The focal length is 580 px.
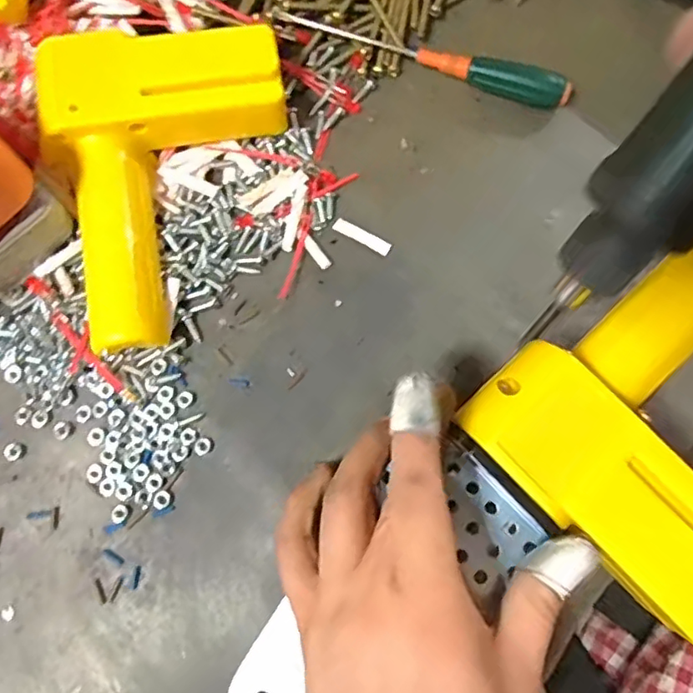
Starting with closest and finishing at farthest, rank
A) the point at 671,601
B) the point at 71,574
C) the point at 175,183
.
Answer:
the point at 671,601 → the point at 71,574 → the point at 175,183

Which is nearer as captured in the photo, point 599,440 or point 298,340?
point 599,440

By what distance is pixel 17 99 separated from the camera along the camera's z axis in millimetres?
275

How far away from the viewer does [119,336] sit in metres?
0.243

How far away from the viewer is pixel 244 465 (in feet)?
0.833

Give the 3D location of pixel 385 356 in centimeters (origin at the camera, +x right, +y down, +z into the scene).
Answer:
(1.8, 0.4, 26.5)

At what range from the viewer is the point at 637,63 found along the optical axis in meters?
0.298

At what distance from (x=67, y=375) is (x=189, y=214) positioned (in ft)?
0.305

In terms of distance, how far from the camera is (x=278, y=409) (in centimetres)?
25.8

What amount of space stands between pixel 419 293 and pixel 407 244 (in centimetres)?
2.5

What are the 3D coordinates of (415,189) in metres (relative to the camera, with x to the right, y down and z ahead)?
(0.034, -0.077, 0.283)

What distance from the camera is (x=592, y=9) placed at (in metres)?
0.311

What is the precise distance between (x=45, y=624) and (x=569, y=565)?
211 millimetres

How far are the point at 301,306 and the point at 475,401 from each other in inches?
3.65

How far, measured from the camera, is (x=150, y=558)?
247mm

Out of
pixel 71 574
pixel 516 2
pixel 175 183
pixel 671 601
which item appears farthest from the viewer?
pixel 516 2

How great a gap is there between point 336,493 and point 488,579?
6.8 cm

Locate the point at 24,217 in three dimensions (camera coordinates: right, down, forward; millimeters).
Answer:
(-140, -56, 251)

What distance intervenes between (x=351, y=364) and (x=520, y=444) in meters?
0.087

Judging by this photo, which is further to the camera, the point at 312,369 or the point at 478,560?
the point at 312,369

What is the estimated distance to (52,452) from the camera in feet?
0.848

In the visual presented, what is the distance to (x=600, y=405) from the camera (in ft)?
0.680

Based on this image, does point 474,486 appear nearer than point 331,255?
Yes
